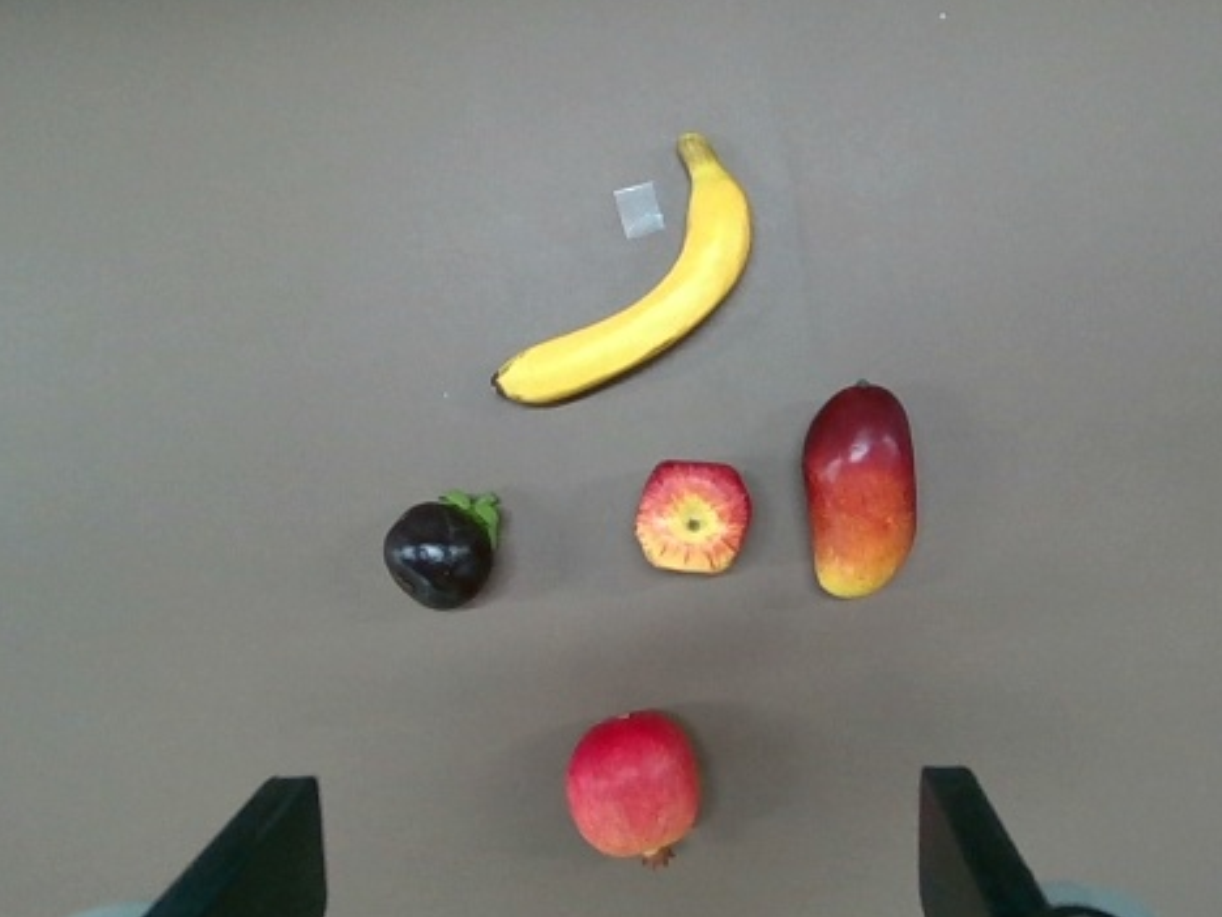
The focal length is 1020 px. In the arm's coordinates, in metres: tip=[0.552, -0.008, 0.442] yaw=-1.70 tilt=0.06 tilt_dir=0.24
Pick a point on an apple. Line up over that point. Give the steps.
Apple: pixel (693, 521)
Where the gripper would land: (689, 498)
Gap right in the image ≈ 0.002 m
Gap up in the image ≈ -0.012 m
Image right, in the arm's axes = (cos(yaw), sin(yaw)) = (cos(-1.70), sin(-1.70)) = (-0.129, -0.992)
Image up, in the arm's axes = (-sin(yaw), cos(yaw)) = (0.992, -0.129)
Move = gap right × image right + gap up × image up = 0.002 × (-0.129, -0.992) + (-0.012) × (0.992, -0.129) = (-0.012, 0.000) m
New position = tip + move = (0.552, -0.008) + (-0.012, 0.000) = (0.540, -0.008) m
Distance to move = √((-0.012)² + 0.000²) = 0.012 m
Already lined up (within 0.02 m)? 0.012 < 0.02, so yes
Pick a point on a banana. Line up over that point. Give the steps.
Banana: pixel (648, 299)
Where the gripper would land: (689, 498)
Gap right in the image ≈ -0.022 m
Gap up in the image ≈ 0.112 m
Image right, in the arm's axes = (cos(yaw), sin(yaw)) = (cos(-1.70), sin(-1.70)) = (-0.129, -0.992)
Image up, in the arm's axes = (-sin(yaw), cos(yaw)) = (0.992, -0.129)
Move = gap right × image right + gap up × image up = -0.022 × (-0.129, -0.992) + 0.112 × (0.992, -0.129) = (0.114, 0.007) m
New position = tip + move = (0.552, -0.008) + (0.114, 0.007) = (0.666, -0.001) m
Distance to move = √(0.114² + 0.007²) = 0.114 m
Already lined up (within 0.02 m)? 0.114 ≥ 0.02, so no
